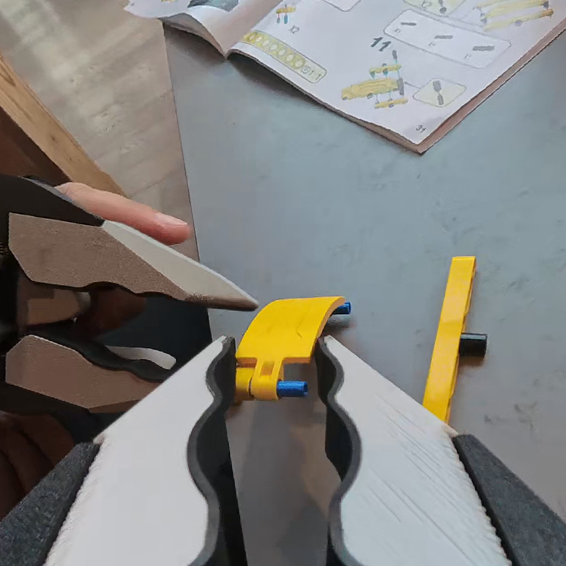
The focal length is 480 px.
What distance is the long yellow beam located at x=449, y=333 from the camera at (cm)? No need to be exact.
~17 centimeters.
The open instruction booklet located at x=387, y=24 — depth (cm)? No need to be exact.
~30 centimeters.
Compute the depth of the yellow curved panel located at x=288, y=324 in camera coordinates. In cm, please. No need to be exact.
~15 centimeters.
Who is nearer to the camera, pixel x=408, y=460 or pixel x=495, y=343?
Pixel x=408, y=460.
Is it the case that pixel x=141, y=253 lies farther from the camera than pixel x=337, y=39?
Nope.
